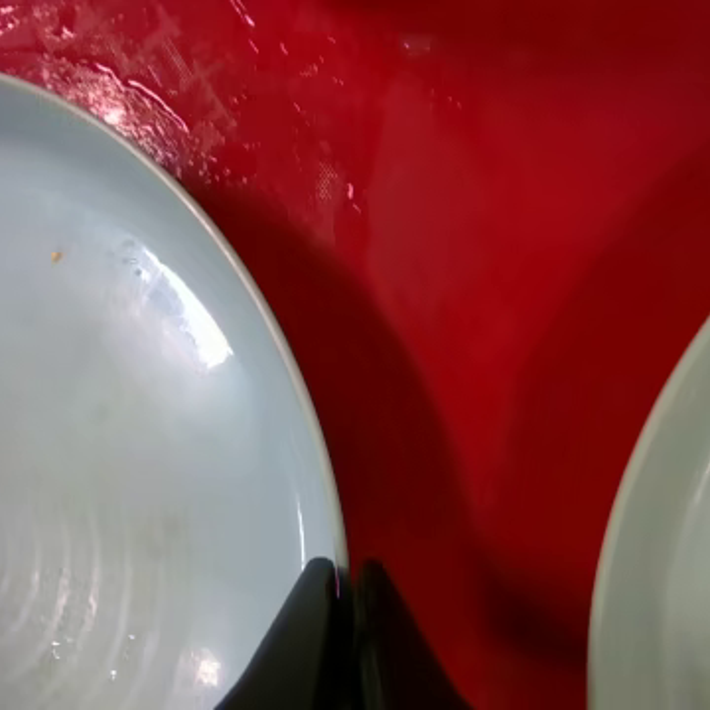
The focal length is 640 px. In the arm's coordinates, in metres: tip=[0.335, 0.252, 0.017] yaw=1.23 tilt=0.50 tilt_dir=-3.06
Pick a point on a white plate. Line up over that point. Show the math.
White plate: pixel (85, 519)
Where the gripper would land: (372, 546)
Offset right in the image ≈ -0.057 m
Offset up in the image ≈ 0.002 m
Image right, in the arm's axes = (cos(yaw), sin(yaw)) = (cos(1.23), sin(1.23)) = (0.334, 0.942)
Image up, in the arm's axes = (-sin(yaw), cos(yaw)) = (-0.942, 0.334)
Move = offset right × image right + offset up × image up = -0.057 × (0.334, 0.942) + 0.002 × (-0.942, 0.334) = (-0.021, -0.053) m
New position = tip + move = (0.335, 0.252) + (-0.021, -0.053) = (0.314, 0.199) m
Length of the move = √((-0.021)² + (-0.053)²) = 0.057 m
Already lined up (within 0.02 m)? 0.057 ≥ 0.02, so no
